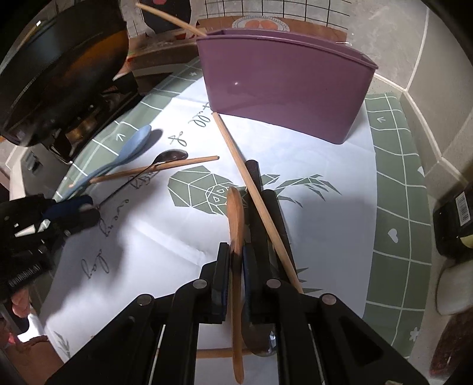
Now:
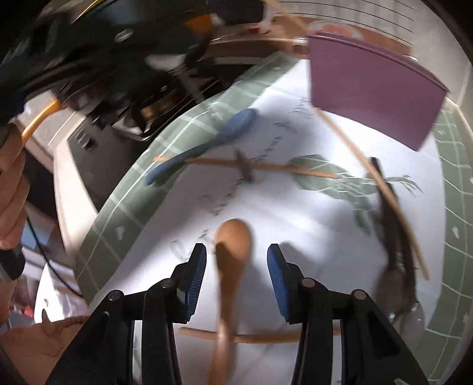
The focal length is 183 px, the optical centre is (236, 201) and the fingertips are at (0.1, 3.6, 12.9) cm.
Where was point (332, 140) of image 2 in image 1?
[220, 147]
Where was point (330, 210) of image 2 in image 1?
[200, 227]
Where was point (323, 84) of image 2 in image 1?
[219, 86]
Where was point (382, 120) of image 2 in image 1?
[291, 114]
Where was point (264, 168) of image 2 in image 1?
[147, 186]
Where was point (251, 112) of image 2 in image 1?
[148, 128]
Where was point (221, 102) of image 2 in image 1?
[127, 120]
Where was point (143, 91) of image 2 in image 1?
[65, 118]
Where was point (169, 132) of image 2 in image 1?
[84, 155]
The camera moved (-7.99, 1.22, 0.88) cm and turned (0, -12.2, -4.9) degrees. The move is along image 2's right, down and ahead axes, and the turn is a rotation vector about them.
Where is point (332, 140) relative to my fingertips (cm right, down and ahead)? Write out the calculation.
Same point in image 1: (220, 147)
Lens distortion: too large to triangulate
Depth ~ 17.9 cm
Right of the camera ~ 11.0 cm
Down from the camera ~ -7.0 cm
From the fingertips = (right, down, depth) - fingertips = (11.0, -7.0, 17.9) - (0.1, 3.6, 12.9) = (10.9, -10.6, 5.0) cm
Between the fingers? no
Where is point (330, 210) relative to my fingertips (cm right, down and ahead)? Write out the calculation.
Same point in image 1: (200, 227)
Lens distortion: too large to triangulate
Depth ~ 14.2 cm
Right of the camera ~ 8.1 cm
Down from the camera ~ 0.8 cm
From the fingertips = (right, down, depth) - fingertips = (8.1, 0.8, 14.2) - (0.1, 3.6, 12.9) = (8.0, -2.8, 1.3) cm
Between the fingers? no
